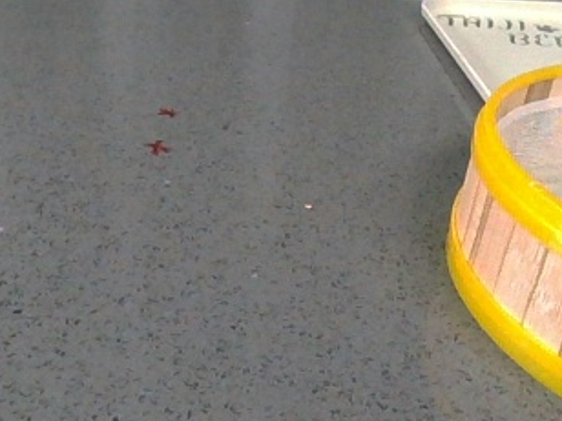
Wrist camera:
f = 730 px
Q1. Tell me how far into the scene point (420, 152) sits, measured from the camera. Use inches.
A1. 16.9 inches.

Q2. Check whether the distance from the camera to the bench at (190, 277) exceeds 10 inches. (yes/no)
A2. Yes

Q3. depth from camera for point (194, 225)
Use inches.
A3. Around 13.5 inches.

Q4. Out of point (446, 412) and point (42, 86), which one is the farther away?
A4. That would be point (42, 86).

